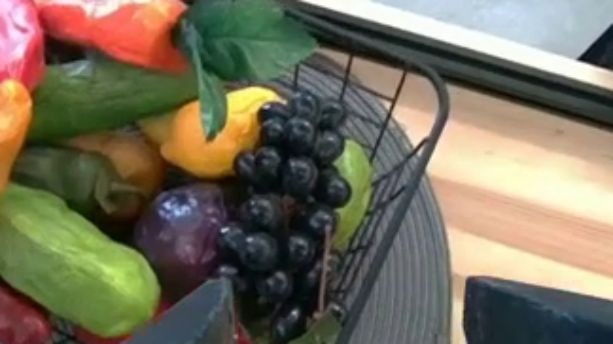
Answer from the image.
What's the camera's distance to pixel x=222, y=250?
Close to 30.6 cm.

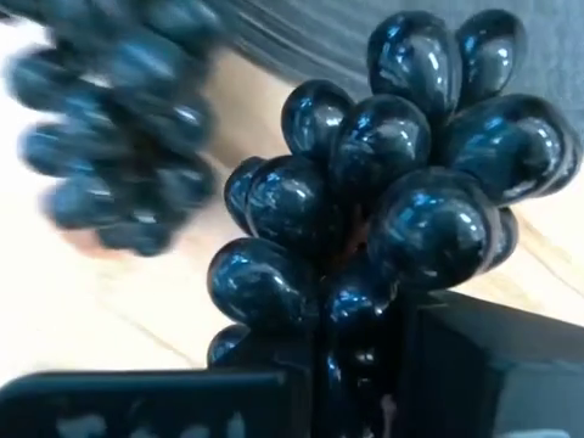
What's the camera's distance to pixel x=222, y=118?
Close to 13.3 cm.

